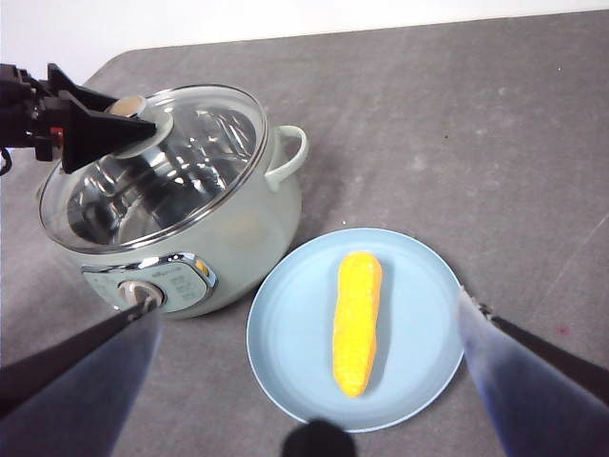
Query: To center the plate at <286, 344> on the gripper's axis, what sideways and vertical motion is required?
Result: Left: 2.3 centimeters; down: 17.8 centimeters.
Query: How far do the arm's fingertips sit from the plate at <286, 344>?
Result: 28.7 centimeters.
